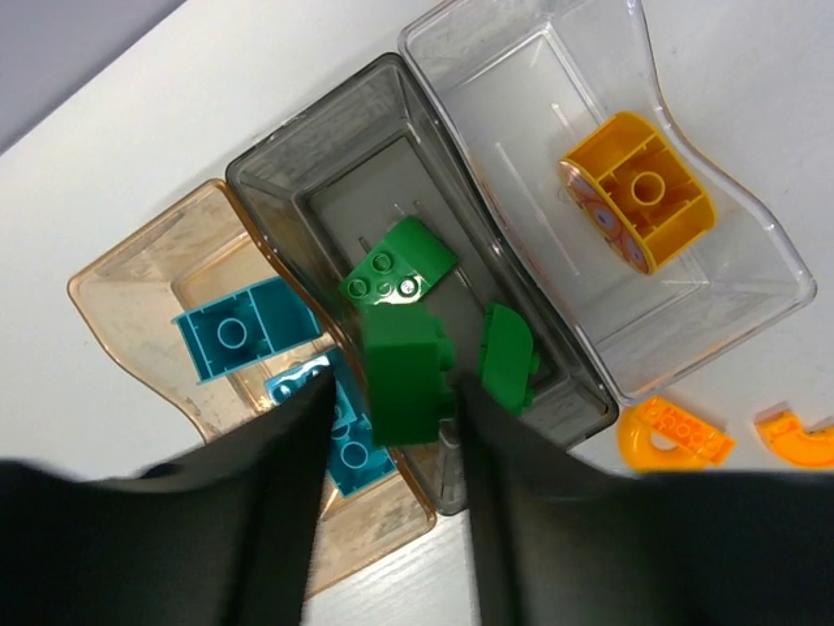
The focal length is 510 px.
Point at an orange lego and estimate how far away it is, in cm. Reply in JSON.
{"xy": [639, 193], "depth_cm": 20.5}
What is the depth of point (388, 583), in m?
0.271
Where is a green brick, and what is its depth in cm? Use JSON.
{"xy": [404, 378], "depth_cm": 13.5}
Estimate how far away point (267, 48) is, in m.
0.253
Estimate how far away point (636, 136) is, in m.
0.203
